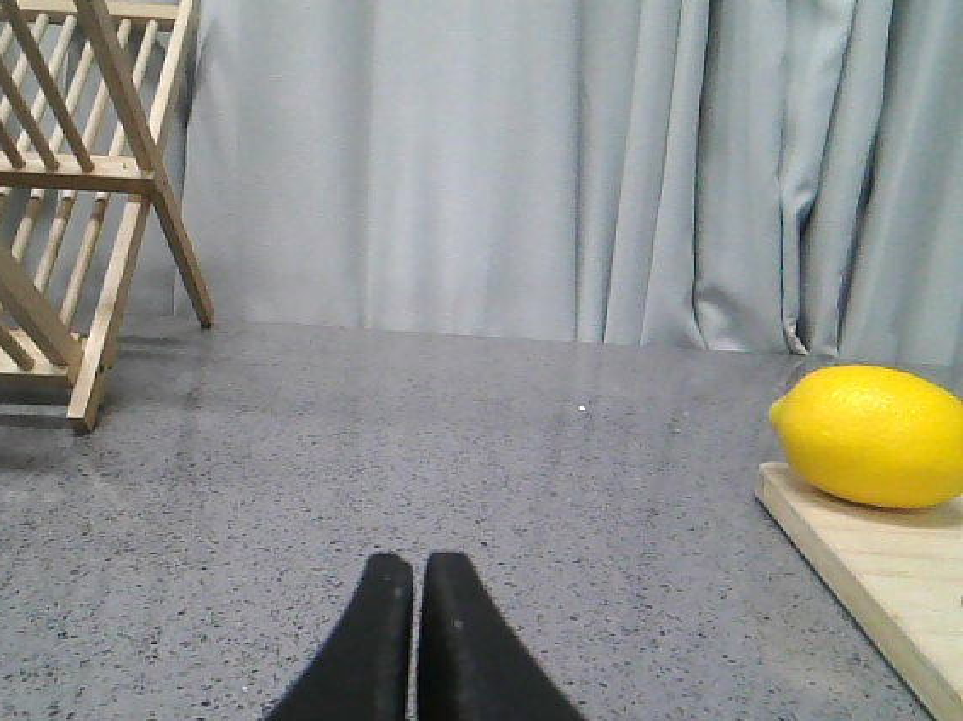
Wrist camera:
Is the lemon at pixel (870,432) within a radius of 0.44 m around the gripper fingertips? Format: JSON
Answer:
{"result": true}
